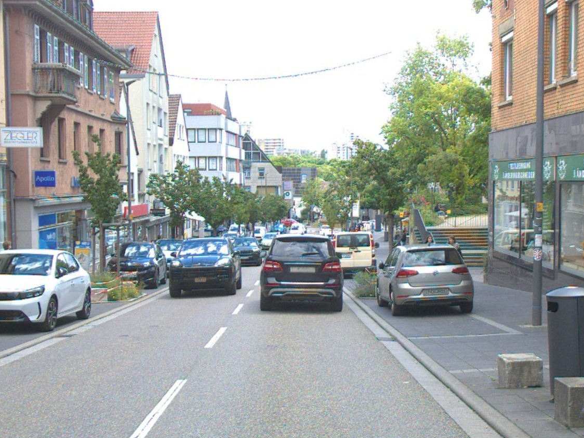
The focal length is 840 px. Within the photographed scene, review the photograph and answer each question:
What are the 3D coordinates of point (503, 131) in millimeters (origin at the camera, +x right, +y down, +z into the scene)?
(6464, -2529, 25592)

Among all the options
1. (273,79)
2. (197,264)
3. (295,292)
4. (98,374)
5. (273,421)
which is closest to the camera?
(273,421)

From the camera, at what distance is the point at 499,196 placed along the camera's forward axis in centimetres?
2685

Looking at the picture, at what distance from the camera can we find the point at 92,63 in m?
39.3

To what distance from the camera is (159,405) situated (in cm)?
822

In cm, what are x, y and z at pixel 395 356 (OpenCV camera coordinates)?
(148, 188, 1196)

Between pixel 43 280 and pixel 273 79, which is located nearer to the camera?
pixel 43 280

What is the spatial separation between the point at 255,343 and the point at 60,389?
4.44m

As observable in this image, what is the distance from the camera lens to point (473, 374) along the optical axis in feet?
32.9

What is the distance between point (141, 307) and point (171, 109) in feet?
176

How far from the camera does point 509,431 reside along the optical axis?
7.07 meters

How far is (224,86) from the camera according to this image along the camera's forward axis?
2828 centimetres

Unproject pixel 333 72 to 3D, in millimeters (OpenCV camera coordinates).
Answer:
(1378, -4594, 27768)

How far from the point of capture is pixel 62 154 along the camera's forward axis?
34529 millimetres

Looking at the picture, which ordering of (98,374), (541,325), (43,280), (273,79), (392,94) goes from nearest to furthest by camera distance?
(98,374) → (541,325) → (43,280) → (273,79) → (392,94)

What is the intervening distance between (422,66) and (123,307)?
52.4 meters

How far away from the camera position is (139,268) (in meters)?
28.8

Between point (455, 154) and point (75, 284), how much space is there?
5095 centimetres

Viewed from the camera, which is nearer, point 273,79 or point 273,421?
point 273,421

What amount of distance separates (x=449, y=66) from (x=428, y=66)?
335cm

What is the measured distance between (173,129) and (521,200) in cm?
5258

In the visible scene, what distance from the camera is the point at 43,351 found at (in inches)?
529

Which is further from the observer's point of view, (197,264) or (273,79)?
(273,79)
